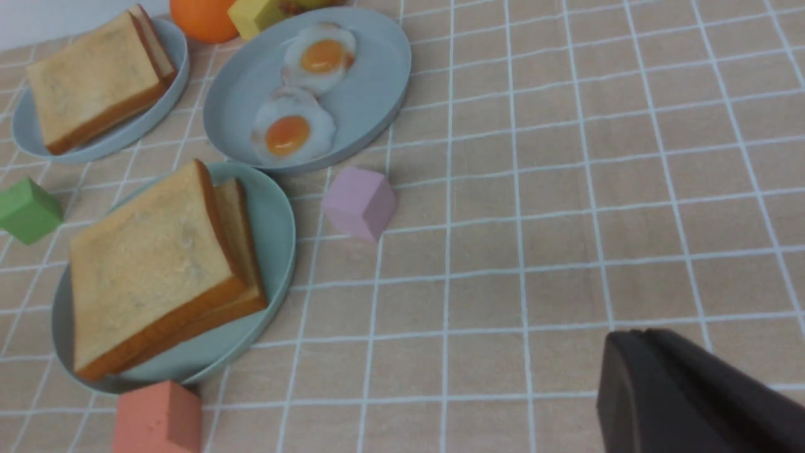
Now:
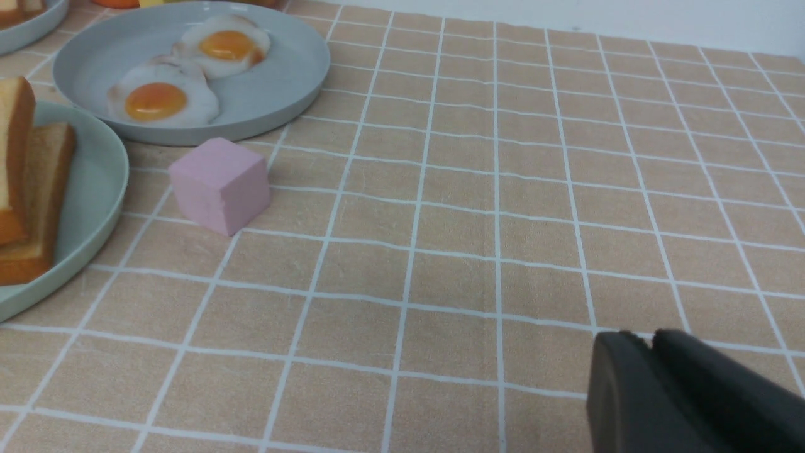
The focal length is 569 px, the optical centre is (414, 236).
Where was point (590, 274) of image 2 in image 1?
[679, 204]
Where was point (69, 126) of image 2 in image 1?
[236, 179]
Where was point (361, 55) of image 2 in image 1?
[435, 23]
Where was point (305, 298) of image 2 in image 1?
[445, 281]
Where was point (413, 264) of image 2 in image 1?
[522, 232]
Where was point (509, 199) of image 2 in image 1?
[595, 145]
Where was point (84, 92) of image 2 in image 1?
[232, 140]
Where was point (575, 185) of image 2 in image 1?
[657, 112]
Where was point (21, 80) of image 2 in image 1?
[197, 162]
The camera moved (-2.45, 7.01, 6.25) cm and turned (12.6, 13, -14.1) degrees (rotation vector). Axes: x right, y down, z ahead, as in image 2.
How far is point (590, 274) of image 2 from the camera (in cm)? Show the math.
Match in image 1: (679, 204)
Lens distortion: small
Corrected for the turn = (679, 204) rotated by (-12.6, -13, 14.1) degrees = (524, 374)
Shift in y = 374 - 274 = 100 px
Pixels from centre = 374 - 236 = 138 px
Depth = (focal length * move down - pixels from centre * move ahead) / shift = (569 * 7.01 - 138 * 6.25) / 100 = (3988.69 - 862.5) / 100 = 3126.19 / 100 = 31.3 cm
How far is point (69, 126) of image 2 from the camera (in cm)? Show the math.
Match in image 1: (236, 179)
Lens distortion: small
Corrected for the turn = (236, 179) rotated by (-12.6, -13, 14.1) degrees = (89, 242)
Shift in y = 242 - 126 = 116 px
Pixels from centre = 242 - 236 = 6 px
Depth = (focal length * move down - pixels from centre * move ahead) / shift = (569 * 7.01 - 6 * 6.25) / 116 = (3988.69 - 37.5) / 116 = 3951.19 / 116 = 34.1 cm
